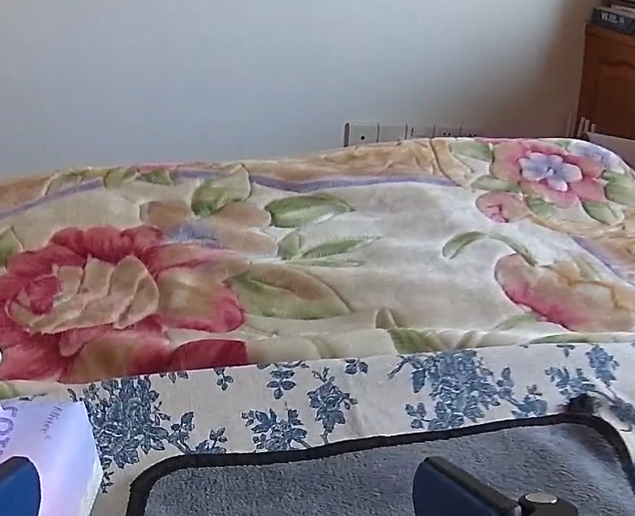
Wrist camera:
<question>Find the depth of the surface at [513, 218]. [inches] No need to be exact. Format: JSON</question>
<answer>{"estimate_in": 26}</answer>
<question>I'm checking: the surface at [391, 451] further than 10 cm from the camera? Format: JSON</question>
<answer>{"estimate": true}</answer>
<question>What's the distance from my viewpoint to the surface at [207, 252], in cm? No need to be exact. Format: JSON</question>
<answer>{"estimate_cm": 56}</answer>
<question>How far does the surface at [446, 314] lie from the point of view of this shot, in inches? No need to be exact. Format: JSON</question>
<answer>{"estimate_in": 19}</answer>
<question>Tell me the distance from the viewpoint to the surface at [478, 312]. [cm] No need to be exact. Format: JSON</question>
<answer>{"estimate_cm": 49}</answer>
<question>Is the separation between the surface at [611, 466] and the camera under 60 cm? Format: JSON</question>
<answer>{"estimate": true}</answer>
